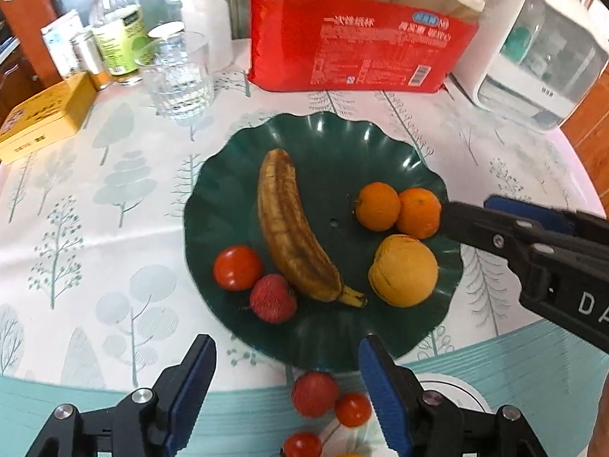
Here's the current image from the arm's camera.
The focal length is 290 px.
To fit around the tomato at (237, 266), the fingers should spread 35mm.
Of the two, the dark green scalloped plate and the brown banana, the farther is the dark green scalloped plate.
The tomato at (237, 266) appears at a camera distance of 200mm.
